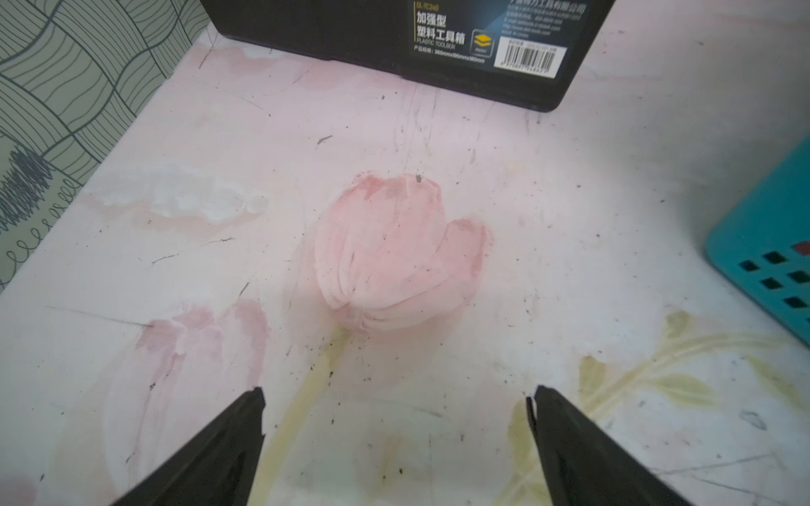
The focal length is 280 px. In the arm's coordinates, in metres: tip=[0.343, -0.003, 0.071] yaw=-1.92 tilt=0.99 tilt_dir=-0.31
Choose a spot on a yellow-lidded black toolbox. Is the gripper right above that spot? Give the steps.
Yellow-lidded black toolbox: pixel (395, 39)
Spot straight below the gripper: (407, 410)
Error right in the picture ~ -0.003 m
Error up in the picture ~ 0.232 m
Picture right, in the arm's axes = (cos(yaw), sin(yaw)) = (cos(-1.92), sin(-1.92)) = (-0.342, -0.940)
Picture up, in the arm's axes = (-sin(yaw), cos(yaw)) = (0.940, -0.342)
Move = error right * picture right + error up * picture up = -0.003 * (-0.342, -0.940) + 0.232 * (0.940, -0.342) = (0.219, -0.077) m
Target = tip + move = (0.343, -0.003) + (0.219, -0.077) = (0.562, -0.080) m
Distance to move = sqrt(0.219**2 + (-0.077)**2) = 0.232 m
Lined up (within 0.02 m)? 0.232 >= 0.02, so no
